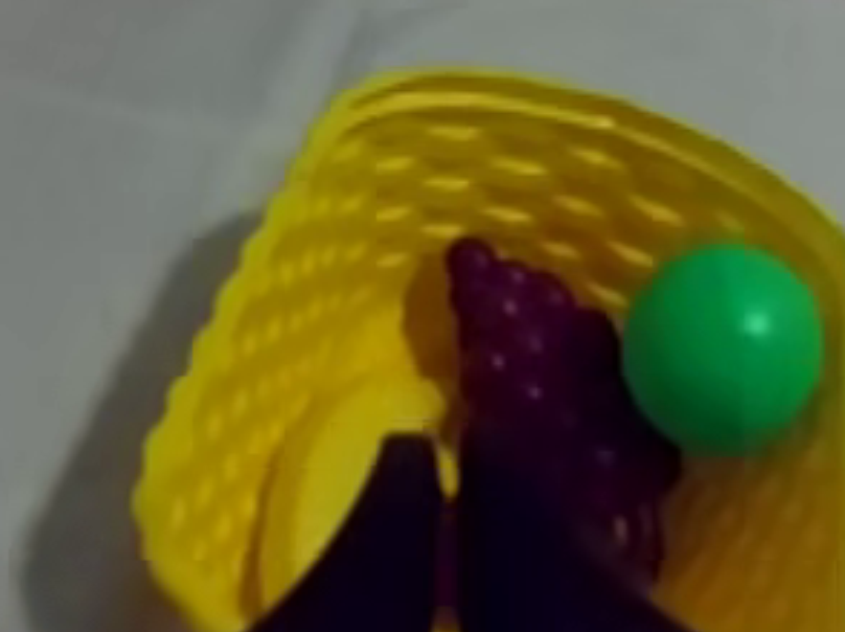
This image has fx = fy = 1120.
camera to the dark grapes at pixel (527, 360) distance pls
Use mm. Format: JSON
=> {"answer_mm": 375}
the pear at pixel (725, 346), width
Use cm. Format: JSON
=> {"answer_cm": 6.5}
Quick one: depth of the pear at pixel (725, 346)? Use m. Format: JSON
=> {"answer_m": 0.334}
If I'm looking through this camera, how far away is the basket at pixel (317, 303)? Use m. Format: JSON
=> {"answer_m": 0.384}
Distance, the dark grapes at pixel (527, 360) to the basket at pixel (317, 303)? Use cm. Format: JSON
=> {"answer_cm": 7.5}
